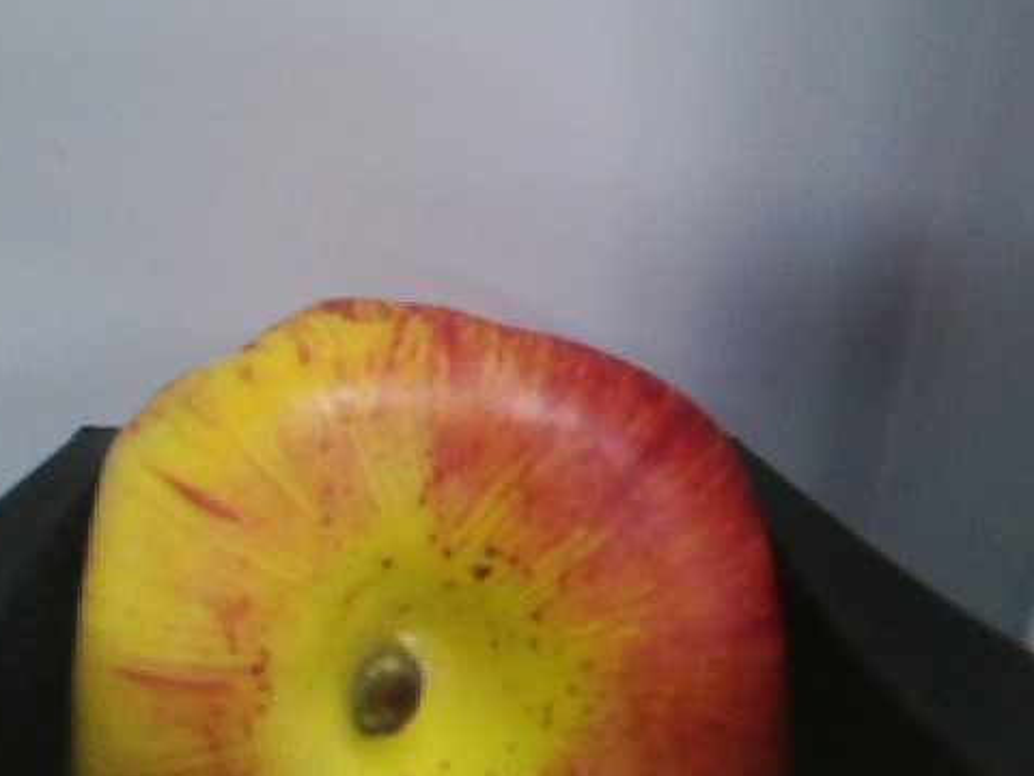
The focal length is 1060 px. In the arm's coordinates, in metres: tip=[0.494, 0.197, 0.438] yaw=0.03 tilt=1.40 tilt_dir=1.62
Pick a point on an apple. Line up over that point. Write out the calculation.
Apple: at (438, 565)
Where the gripper would land: (413, 501)
Offset right in the picture ≈ 0.003 m
Offset up in the picture ≈ -0.023 m
Picture right, in the arm's axes = (cos(yaw), sin(yaw)) = (cos(0.03), sin(0.03)) = (1.000, 0.030)
Picture up, in the arm's axes = (-sin(yaw), cos(yaw)) = (-0.030, 1.000)
Move = offset right · picture right + offset up · picture up = 0.003 · (1.000, 0.030) + (-0.023) · (-0.030, 1.000) = (0.004, -0.023) m
New position = tip + move = (0.494, 0.197) + (0.004, -0.023) = (0.498, 0.174) m
Length of the move = √(0.004² + (-0.023)²) = 0.023 m
Already lined up (within 0.02 m)? 0.023 ≥ 0.02, so no
